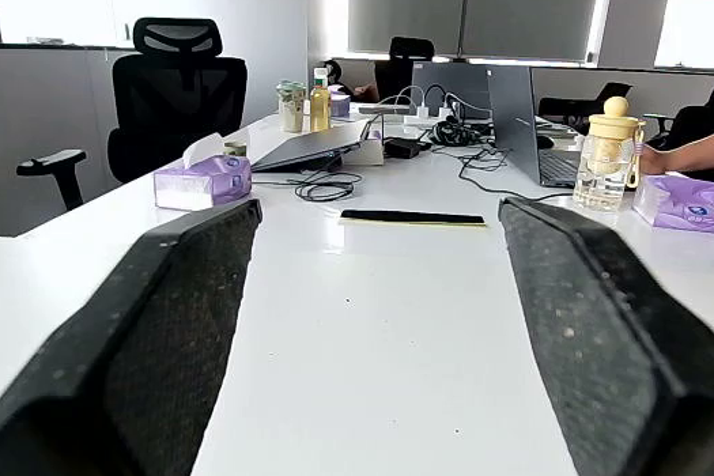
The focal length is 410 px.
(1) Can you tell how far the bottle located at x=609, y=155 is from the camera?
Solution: 66.2 cm
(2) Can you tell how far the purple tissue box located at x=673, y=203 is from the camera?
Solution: 61.9 cm
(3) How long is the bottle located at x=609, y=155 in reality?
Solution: 18.1 cm
